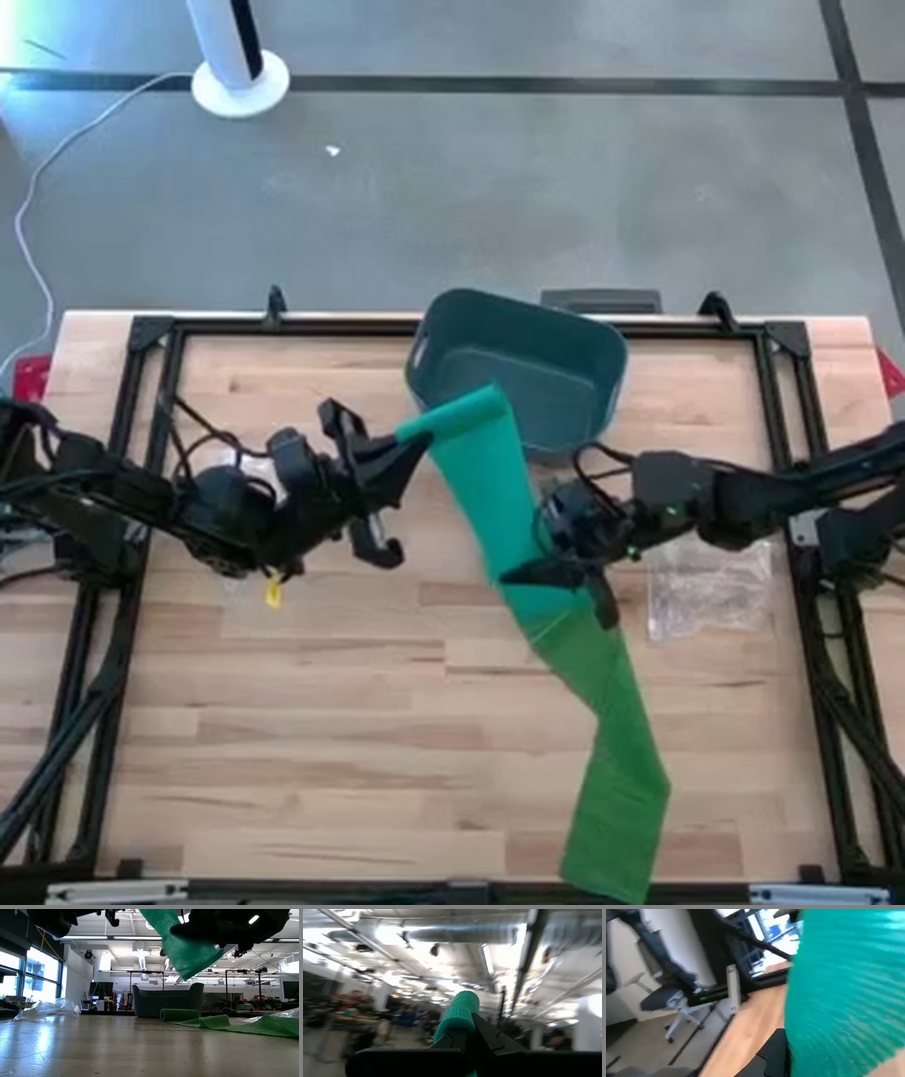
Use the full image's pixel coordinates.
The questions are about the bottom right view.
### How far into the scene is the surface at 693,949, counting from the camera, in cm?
It's 298.6 cm away.

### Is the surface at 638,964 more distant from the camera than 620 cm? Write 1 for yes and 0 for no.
0

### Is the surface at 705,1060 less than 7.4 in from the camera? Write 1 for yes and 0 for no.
0

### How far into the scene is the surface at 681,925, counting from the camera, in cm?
About 285.7 cm.

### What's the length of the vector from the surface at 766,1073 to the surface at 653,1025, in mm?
Best guess: 3453 mm.

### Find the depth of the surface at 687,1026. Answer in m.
Around 2.564 m.

